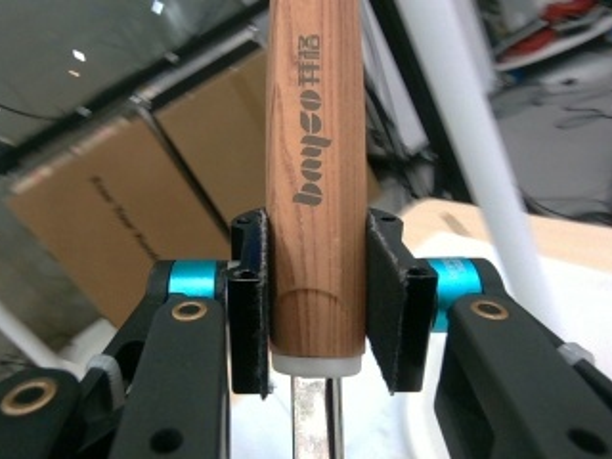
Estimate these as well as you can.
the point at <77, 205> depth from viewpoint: 159 cm
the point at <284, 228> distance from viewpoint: 9 cm
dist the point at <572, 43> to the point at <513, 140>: 76 cm
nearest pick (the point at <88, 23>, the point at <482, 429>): The point at <482, 429>
